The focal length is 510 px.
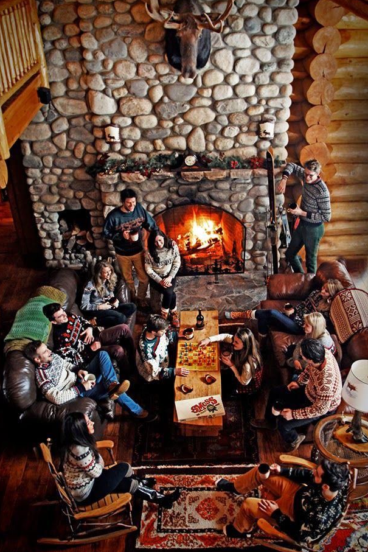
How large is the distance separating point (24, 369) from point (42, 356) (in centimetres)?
24

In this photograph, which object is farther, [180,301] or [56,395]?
[180,301]

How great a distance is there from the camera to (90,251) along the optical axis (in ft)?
23.6

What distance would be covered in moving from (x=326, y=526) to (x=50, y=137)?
5224 mm

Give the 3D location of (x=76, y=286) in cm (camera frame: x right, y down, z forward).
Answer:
(-128, 12, 605)

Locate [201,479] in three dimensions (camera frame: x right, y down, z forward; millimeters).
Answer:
(158, 1827, 4589)

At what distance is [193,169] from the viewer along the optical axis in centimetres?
641

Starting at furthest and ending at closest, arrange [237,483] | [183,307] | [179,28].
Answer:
[183,307]
[179,28]
[237,483]

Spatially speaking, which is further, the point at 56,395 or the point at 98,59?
the point at 98,59

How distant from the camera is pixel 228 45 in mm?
5843

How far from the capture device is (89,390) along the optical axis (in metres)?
4.87

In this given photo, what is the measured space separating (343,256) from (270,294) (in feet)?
6.56

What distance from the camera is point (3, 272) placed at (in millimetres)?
7362

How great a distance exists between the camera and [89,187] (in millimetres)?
6699

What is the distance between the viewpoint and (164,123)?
20.5 ft

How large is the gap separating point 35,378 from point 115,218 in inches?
87.0

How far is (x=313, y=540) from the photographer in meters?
3.68

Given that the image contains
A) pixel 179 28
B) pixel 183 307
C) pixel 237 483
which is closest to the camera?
pixel 237 483

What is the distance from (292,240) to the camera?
666 cm

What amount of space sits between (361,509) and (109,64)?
17.1 feet

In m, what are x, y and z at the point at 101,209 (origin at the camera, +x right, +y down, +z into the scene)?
(-1.09, -0.89, 6.78)

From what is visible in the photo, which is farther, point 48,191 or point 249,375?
point 48,191

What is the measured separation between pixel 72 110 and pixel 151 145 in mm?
1043
